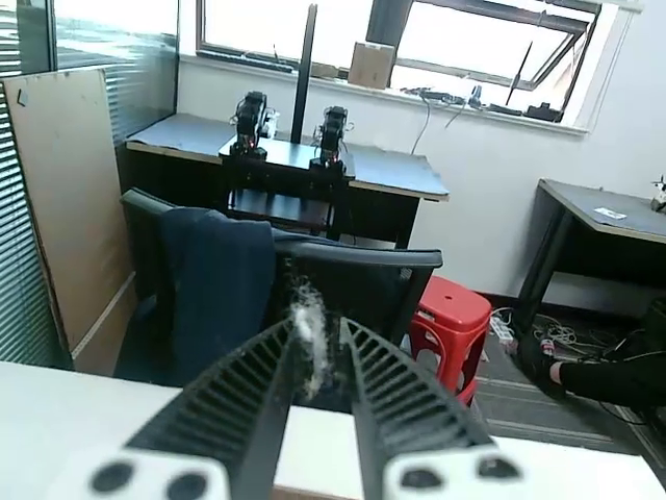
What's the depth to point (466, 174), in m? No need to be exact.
2.08
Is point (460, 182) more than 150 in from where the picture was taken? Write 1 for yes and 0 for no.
0
